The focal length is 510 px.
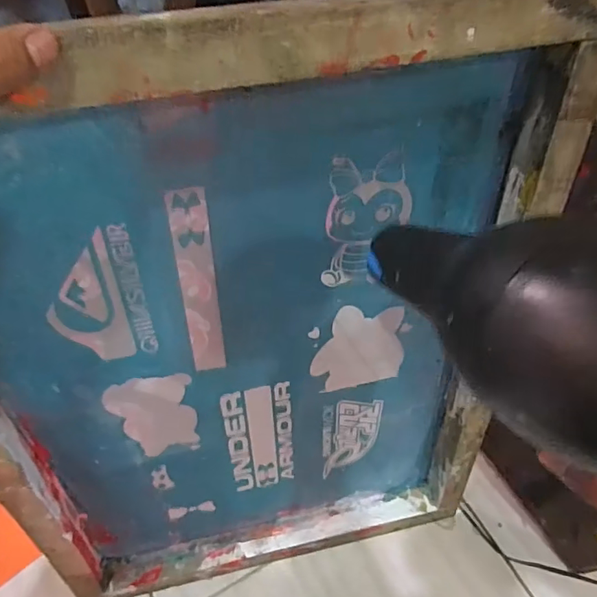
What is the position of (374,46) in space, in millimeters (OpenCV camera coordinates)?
(38, -126, 278)

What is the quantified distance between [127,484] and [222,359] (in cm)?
17.7

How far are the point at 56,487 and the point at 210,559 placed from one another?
206 mm

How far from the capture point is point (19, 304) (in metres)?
0.338

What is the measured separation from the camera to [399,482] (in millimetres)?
609

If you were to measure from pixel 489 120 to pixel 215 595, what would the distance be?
55.7 cm

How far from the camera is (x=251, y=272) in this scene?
14.96 inches

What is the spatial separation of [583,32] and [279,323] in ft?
0.867

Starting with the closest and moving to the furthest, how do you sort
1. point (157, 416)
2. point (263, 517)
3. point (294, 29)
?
1. point (294, 29)
2. point (263, 517)
3. point (157, 416)

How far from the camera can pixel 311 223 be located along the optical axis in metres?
0.372

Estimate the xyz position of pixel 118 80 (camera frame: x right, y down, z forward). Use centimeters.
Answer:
(-8.5, -10.0, 25.1)

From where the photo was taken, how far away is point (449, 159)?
1.223ft

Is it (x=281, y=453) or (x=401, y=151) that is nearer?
(x=401, y=151)

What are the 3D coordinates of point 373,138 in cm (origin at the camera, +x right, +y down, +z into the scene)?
(4.8, -10.0, 34.7)

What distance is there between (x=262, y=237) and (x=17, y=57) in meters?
0.180

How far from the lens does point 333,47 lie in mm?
273

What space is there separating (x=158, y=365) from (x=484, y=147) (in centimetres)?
29.1

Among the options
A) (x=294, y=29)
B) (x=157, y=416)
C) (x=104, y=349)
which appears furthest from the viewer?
(x=157, y=416)

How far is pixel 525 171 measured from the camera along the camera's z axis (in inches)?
14.62

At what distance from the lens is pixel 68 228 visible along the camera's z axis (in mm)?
323

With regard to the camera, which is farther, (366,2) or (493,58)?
(493,58)

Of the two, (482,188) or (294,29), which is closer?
(294,29)

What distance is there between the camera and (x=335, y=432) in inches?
20.37
